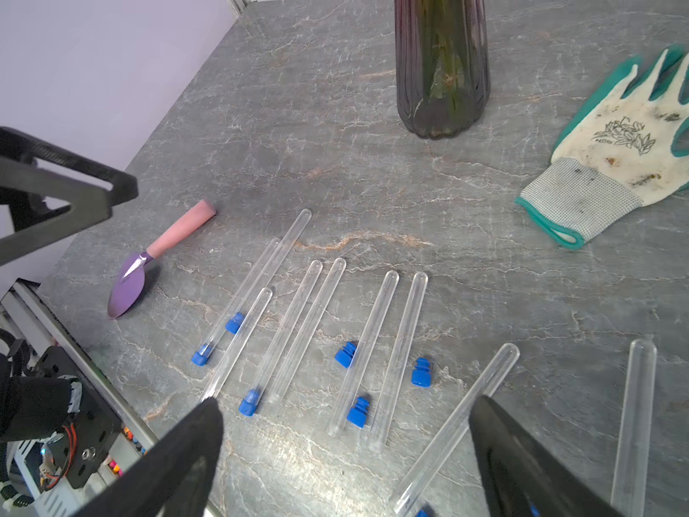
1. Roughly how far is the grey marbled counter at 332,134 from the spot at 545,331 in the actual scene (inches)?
about 13.1 in
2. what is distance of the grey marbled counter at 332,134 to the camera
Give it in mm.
about 407 mm
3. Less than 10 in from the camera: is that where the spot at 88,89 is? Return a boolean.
false
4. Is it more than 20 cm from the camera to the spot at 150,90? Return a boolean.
true
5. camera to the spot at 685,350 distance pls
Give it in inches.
about 8.3 in
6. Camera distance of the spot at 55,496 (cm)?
about 33.1 cm
